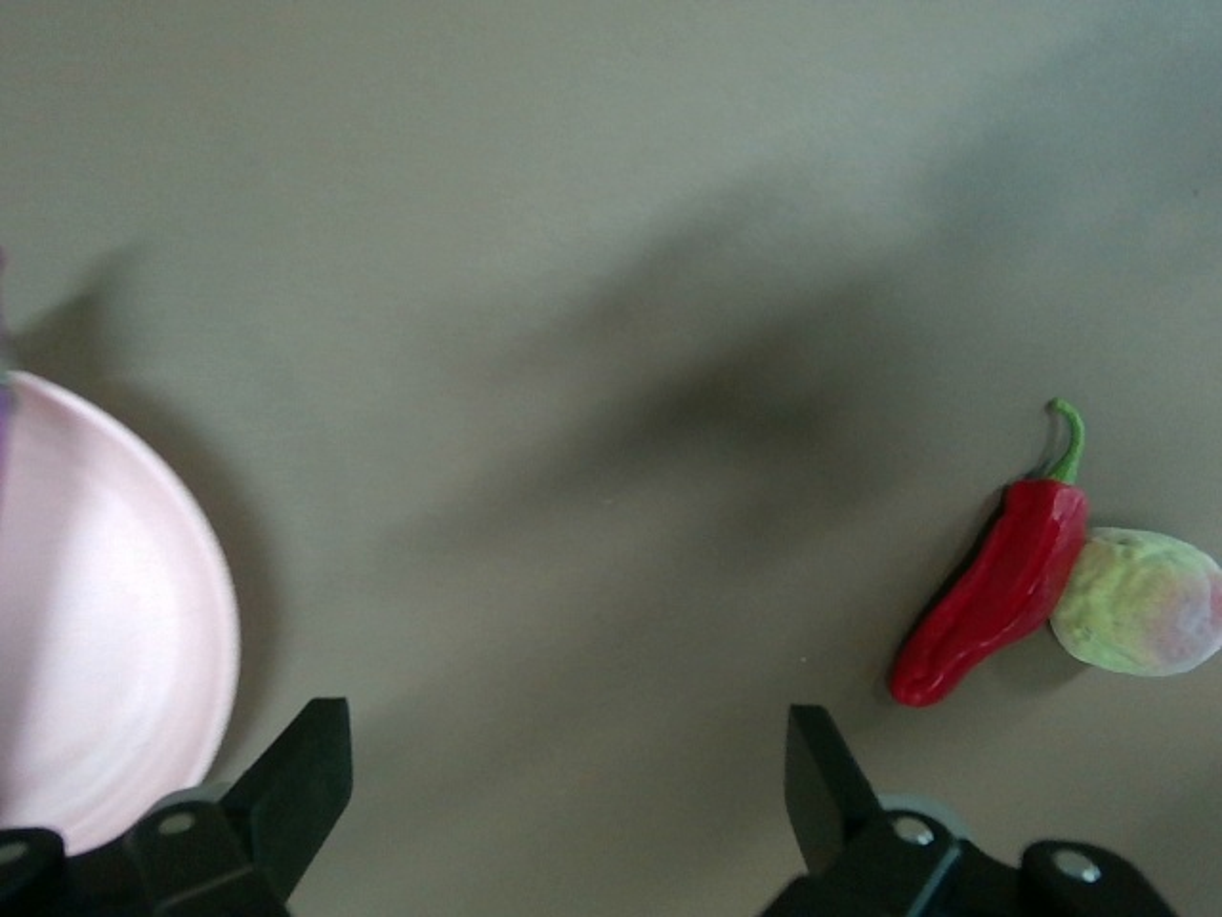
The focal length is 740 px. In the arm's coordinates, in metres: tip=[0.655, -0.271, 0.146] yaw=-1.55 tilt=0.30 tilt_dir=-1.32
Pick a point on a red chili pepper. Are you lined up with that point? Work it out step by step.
Red chili pepper: pixel (999, 602)
Going straight down, the gripper lands at: (490, 611)
Error right in the picture ≈ 0.235 m
Error up in the picture ≈ -0.010 m
Picture right, in the arm's axes = (cos(yaw), sin(yaw)) = (cos(-1.55), sin(-1.55)) = (0.021, -1.000)
Picture up, in the arm's axes = (-sin(yaw), cos(yaw)) = (1.000, 0.021)
Move = error right × picture right + error up × picture up = 0.235 × (0.021, -1.000) + (-0.010) × (1.000, 0.021) = (-0.005, -0.235) m
Target = tip + move = (0.655, -0.271) + (-0.005, -0.235) = (0.650, -0.506) m
Length of the move = √((-0.005)² + (-0.235)²) = 0.235 m
Lined up (within 0.02 m)? 0.235 ≥ 0.02, so no
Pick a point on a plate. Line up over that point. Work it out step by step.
Plate: pixel (117, 587)
Going straight down, the gripper lands at: (490, 611)
Error right in the picture ≈ -0.132 m
Error up in the picture ≈ 0.021 m
Picture right, in the arm's axes = (cos(yaw), sin(yaw)) = (cos(-1.55), sin(-1.55)) = (0.021, -1.000)
Picture up, in the arm's axes = (-sin(yaw), cos(yaw)) = (1.000, 0.021)
Move = error right × picture right + error up × picture up = -0.132 × (0.021, -1.000) + 0.021 × (1.000, 0.021) = (0.018, 0.132) m
Target = tip + move = (0.655, -0.271) + (0.018, 0.132) = (0.673, -0.139) m
Length of the move = √(0.018² + 0.132²) = 0.133 m
Already lined up (within 0.02 m)? 0.133 ≥ 0.02, so no
